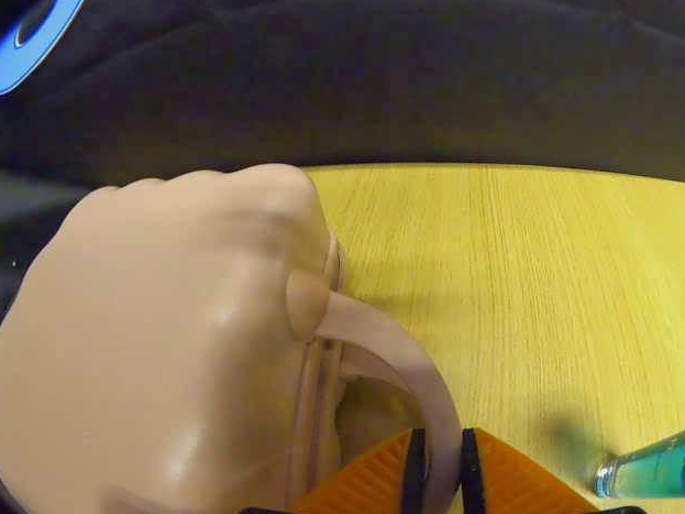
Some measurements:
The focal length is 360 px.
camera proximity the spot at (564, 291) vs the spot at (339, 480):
the spot at (339, 480)
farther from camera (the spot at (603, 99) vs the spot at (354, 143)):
the spot at (354, 143)
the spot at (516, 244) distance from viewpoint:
31.8 cm
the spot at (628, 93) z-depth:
22.6 cm
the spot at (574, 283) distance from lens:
27.2 cm
